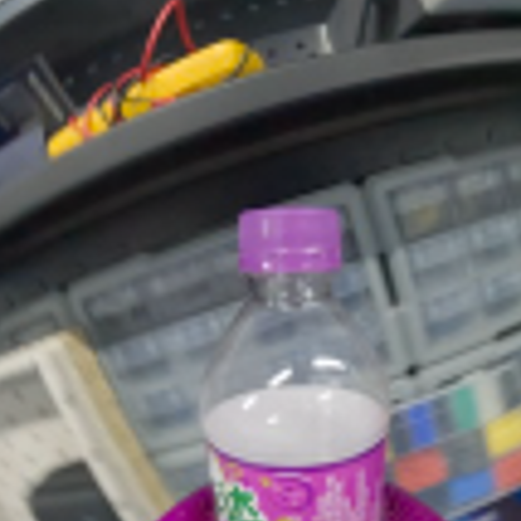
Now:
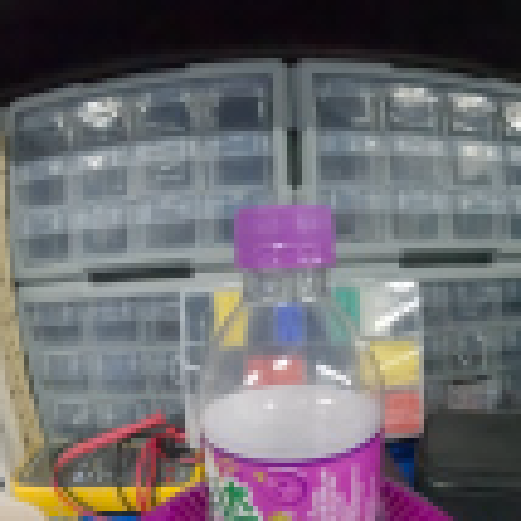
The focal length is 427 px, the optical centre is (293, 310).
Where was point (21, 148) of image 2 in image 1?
[104, 333]
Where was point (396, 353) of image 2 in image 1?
[507, 424]
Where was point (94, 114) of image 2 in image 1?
[174, 285]
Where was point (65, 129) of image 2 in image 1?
[147, 306]
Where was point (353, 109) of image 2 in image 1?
[430, 216]
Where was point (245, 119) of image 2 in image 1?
hidden
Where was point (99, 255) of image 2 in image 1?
hidden
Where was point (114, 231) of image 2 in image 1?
hidden
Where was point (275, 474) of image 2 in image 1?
moved
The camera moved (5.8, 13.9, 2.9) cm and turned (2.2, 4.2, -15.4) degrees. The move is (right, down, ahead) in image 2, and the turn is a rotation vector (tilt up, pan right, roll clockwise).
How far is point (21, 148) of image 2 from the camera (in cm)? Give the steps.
In image 1: (104, 333)
Lens distortion: too large to triangulate
Estimated depth ≈ 32.3 cm
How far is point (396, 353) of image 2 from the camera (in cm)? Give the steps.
In image 1: (507, 424)
Lens distortion: too large to triangulate
Estimated depth ≈ 34.2 cm
